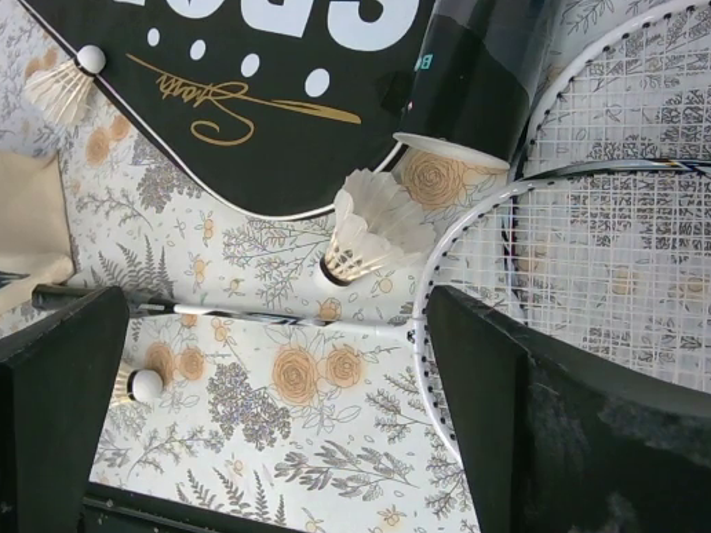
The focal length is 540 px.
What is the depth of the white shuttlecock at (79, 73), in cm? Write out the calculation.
Physical span ≈ 8.3 cm
Edges: (42, 110), (101, 52)
Apparent span = √((101 − 42)² + (110 − 52)²) = 83 px
Distance from the camera = focal length × physical span / apparent span = 540 × 8.3 / 83 = 54.0 cm
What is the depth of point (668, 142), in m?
0.27
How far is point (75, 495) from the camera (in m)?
0.11
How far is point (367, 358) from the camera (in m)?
0.36
